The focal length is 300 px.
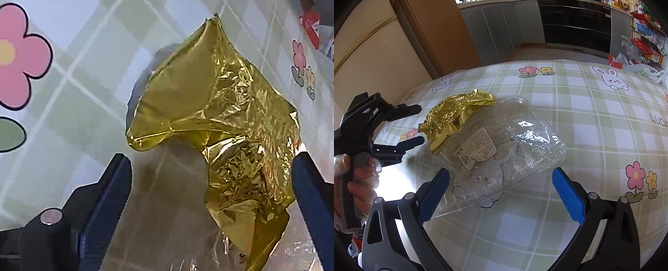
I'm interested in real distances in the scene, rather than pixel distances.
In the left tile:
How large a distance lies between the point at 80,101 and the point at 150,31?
0.179 feet

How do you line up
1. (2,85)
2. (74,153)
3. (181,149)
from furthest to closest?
(181,149)
(74,153)
(2,85)

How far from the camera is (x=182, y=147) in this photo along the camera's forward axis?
16.6cm

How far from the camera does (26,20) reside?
10.2 centimetres

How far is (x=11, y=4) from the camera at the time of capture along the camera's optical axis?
0.318 ft

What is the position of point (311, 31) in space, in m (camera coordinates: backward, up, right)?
(-1.243, 0.474, 0.678)

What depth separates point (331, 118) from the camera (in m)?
0.389

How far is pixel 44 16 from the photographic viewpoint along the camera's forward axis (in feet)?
0.353

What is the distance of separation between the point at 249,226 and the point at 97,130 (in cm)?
8.5

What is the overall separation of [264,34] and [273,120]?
0.122m

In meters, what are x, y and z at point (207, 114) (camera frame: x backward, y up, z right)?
(-0.133, 0.009, 0.018)

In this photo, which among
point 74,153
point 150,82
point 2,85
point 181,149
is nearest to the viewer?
point 2,85

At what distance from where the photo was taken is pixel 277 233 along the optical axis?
148 millimetres

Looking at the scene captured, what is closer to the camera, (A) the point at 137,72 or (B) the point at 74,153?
(B) the point at 74,153

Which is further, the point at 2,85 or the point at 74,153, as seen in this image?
the point at 74,153

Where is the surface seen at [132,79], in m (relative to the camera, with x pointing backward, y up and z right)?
(-0.141, 0.026, -0.017)

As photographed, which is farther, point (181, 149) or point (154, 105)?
point (181, 149)

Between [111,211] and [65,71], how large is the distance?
2.25 inches

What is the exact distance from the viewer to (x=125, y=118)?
138 millimetres

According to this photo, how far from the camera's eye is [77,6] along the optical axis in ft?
0.387

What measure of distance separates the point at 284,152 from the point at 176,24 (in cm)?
9.2

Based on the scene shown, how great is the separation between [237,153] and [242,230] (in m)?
0.040

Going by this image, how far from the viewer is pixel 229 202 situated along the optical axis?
5.40 inches
